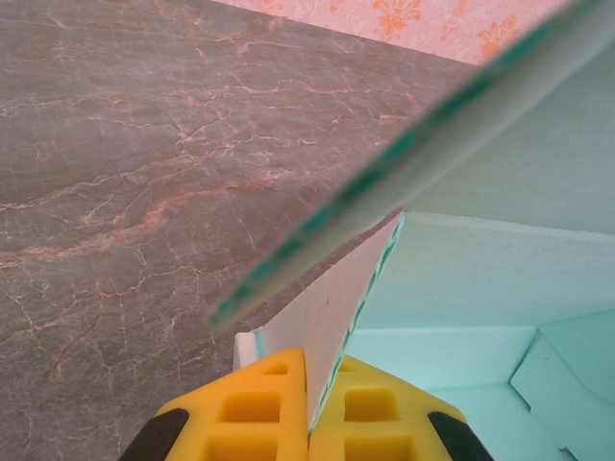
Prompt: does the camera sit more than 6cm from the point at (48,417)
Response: yes

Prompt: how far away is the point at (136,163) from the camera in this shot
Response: The camera is 21.9cm from the point at (136,163).

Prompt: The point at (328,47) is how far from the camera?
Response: 38.6cm.

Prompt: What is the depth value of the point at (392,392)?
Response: Somewhere near 7.0cm.

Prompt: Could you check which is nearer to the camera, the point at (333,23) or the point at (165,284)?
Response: The point at (165,284) is nearer.

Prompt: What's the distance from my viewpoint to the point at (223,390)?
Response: About 7.1cm.

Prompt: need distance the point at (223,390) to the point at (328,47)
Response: The distance is about 38.5cm.

